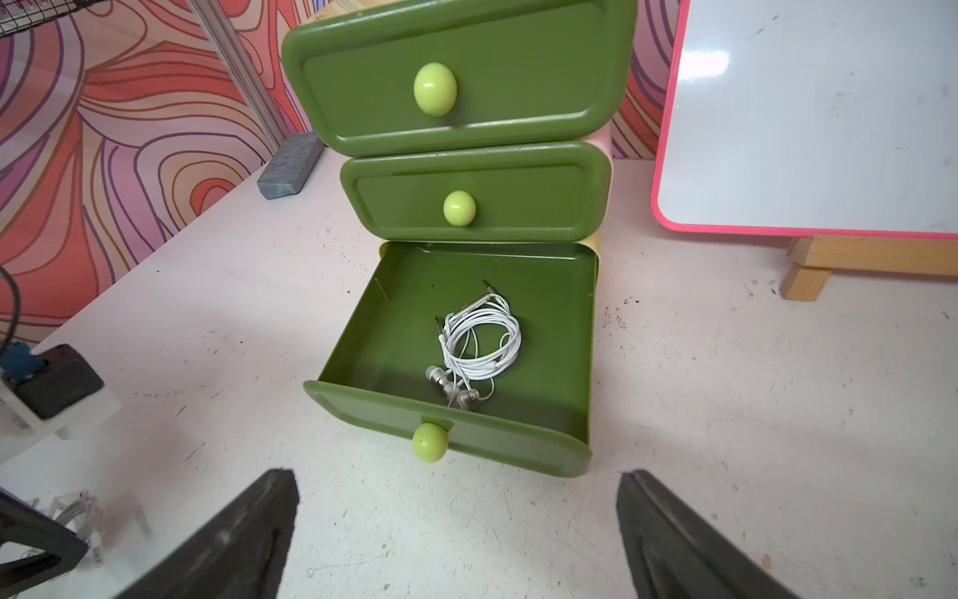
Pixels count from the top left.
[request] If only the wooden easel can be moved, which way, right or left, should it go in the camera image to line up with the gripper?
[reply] left
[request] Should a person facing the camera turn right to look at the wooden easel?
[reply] no
